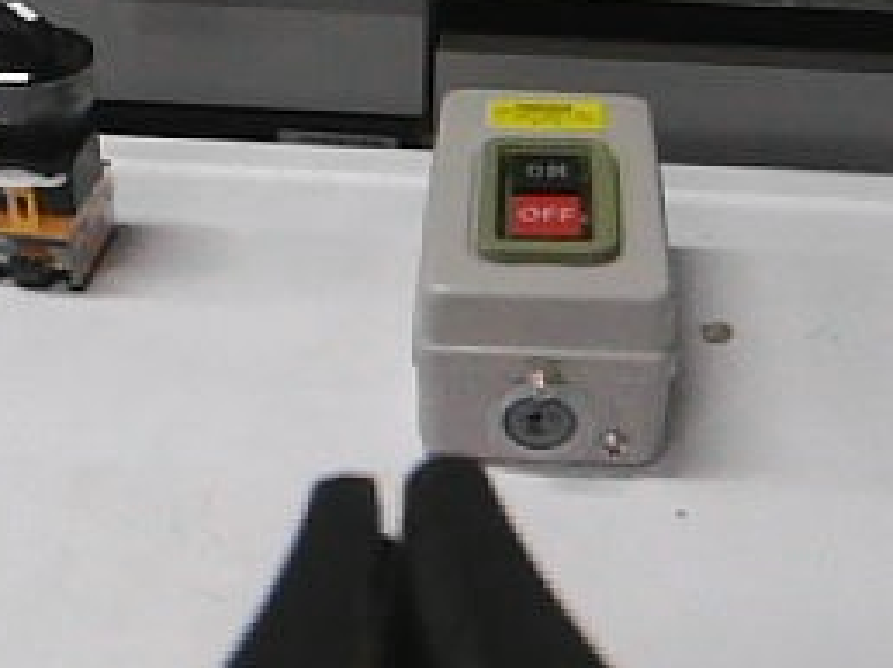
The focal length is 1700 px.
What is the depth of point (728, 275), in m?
0.48
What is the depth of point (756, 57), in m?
0.52
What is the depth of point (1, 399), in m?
0.42
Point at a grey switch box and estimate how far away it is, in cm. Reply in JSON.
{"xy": [552, 264], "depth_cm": 38.7}
